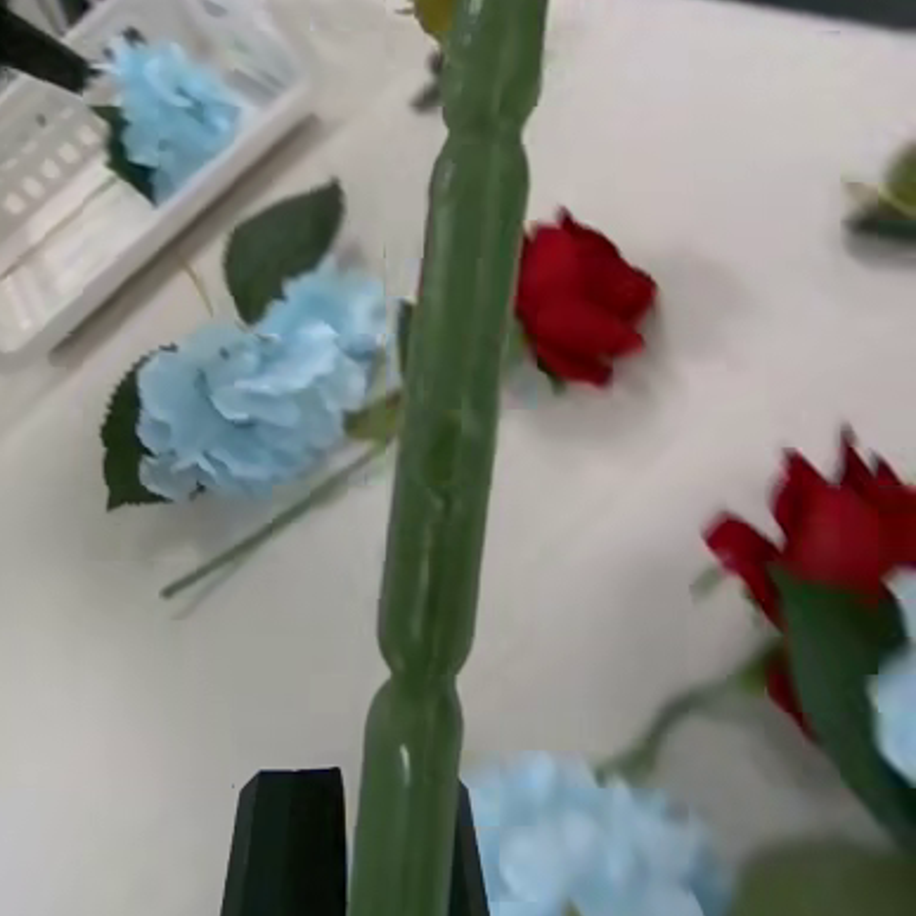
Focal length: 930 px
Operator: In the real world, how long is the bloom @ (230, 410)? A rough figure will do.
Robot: approx. 17 centimeters
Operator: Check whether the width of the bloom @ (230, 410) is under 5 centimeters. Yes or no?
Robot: no
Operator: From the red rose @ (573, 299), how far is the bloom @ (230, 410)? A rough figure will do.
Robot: approx. 20 centimeters
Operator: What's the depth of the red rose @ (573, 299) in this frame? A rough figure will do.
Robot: approx. 43 centimeters
